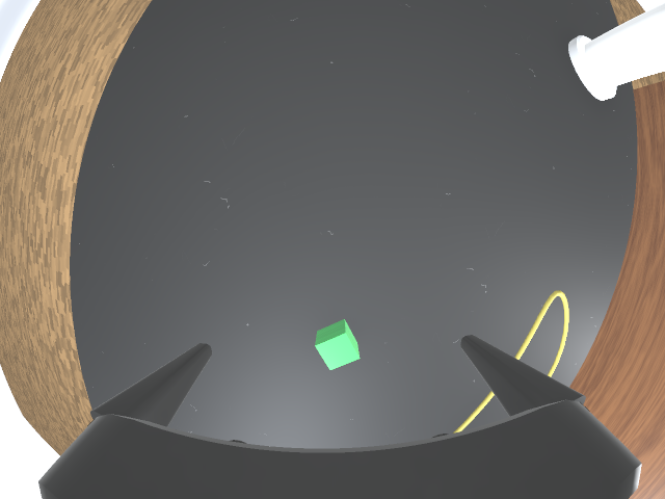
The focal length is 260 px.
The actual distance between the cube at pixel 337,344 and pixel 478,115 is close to 0.221 metres.
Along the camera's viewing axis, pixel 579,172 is 0.182 metres out.
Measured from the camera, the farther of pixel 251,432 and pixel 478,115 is pixel 251,432.
